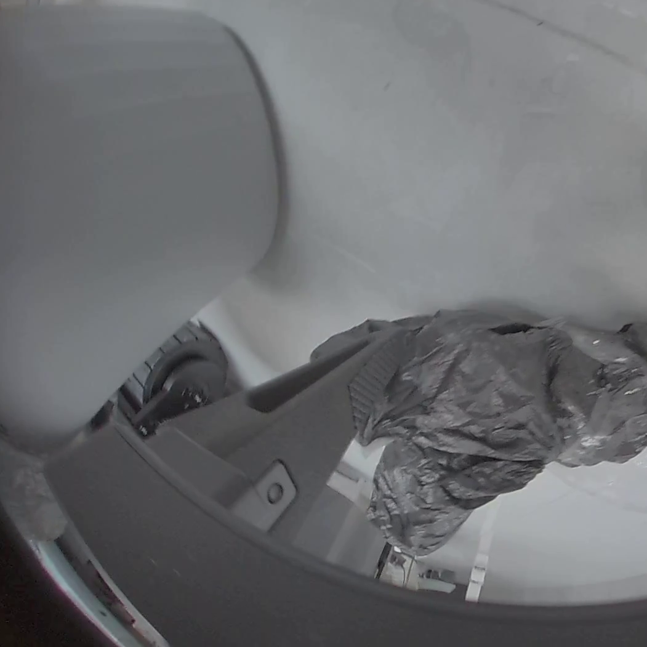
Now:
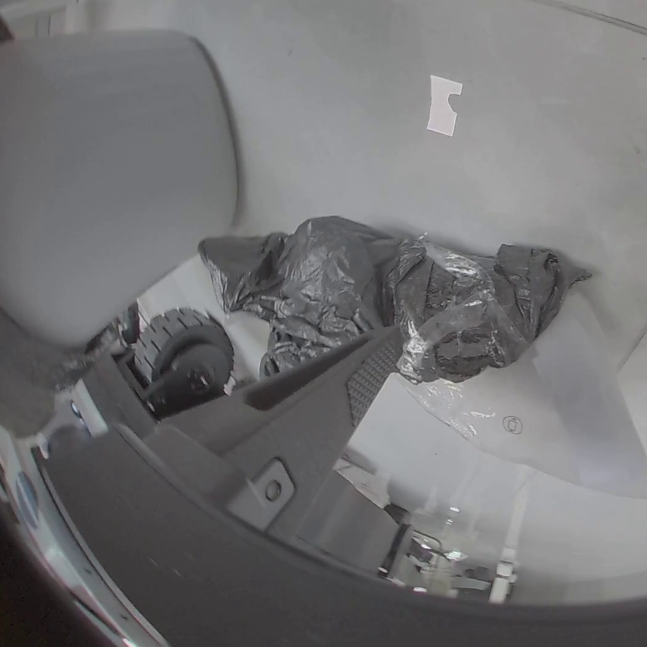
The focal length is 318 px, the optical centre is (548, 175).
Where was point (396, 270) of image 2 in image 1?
[548, 365]
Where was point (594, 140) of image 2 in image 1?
out of view
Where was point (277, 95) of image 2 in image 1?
[358, 132]
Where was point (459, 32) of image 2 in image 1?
[632, 125]
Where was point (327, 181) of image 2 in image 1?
[417, 242]
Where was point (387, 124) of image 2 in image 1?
[519, 200]
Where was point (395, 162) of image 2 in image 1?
[519, 239]
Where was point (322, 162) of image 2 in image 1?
[414, 221]
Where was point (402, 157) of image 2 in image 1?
[530, 236]
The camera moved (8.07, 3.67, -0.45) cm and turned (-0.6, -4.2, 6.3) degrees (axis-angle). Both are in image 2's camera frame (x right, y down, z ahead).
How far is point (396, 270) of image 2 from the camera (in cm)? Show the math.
In image 1: (548, 365)
Lens distortion: too large to triangulate
Depth ≈ 12.1 cm
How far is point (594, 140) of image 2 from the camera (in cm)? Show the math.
In image 1: out of view, so can't triangulate
Depth ≈ 13.7 cm
